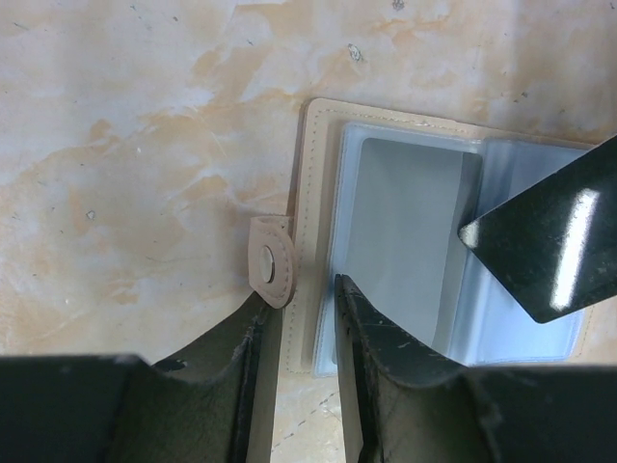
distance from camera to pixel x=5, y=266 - 4.9 inches.
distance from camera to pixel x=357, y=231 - 6.1 inches.
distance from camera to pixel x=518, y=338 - 7.3 inches.
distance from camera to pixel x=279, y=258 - 5.4 inches.
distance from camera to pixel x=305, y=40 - 5.4 inches.
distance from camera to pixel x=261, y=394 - 3.8 inches.
